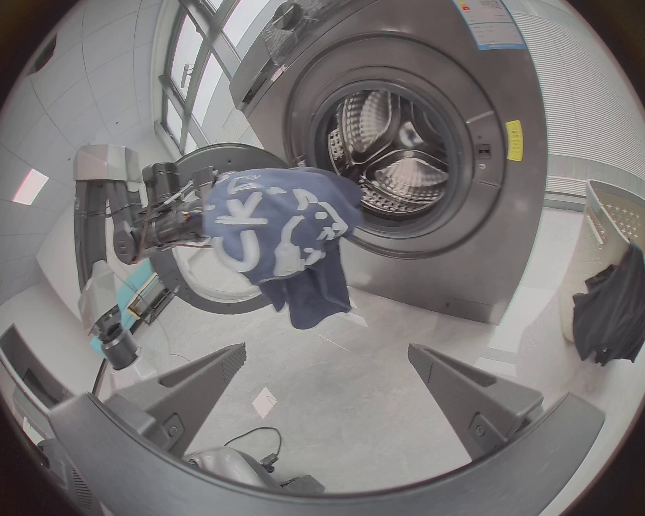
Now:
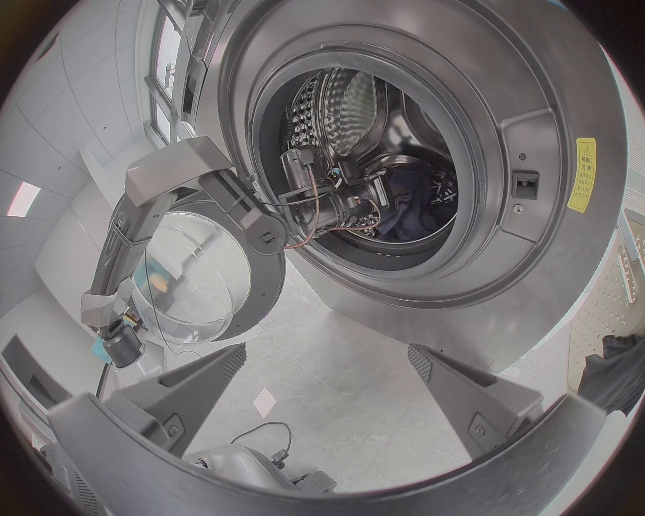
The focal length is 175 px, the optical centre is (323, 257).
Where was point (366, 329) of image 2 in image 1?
[379, 299]
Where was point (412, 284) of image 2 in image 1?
[422, 235]
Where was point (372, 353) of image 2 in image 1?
[386, 319]
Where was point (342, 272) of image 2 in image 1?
[365, 236]
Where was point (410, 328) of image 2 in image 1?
[419, 285]
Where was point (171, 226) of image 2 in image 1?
hidden
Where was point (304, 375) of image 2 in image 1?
[322, 344]
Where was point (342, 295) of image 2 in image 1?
[361, 262]
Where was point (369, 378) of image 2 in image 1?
[384, 339]
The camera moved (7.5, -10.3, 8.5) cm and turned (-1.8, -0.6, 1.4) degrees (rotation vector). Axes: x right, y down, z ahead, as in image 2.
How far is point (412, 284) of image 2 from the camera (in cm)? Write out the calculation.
Match in image 1: (422, 235)
Lens distortion: too large to triangulate
Estimated depth ≈ 24.6 cm
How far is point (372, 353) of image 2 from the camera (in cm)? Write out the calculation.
Match in image 1: (386, 319)
Lens distortion: too large to triangulate
Estimated depth ≈ 47.7 cm
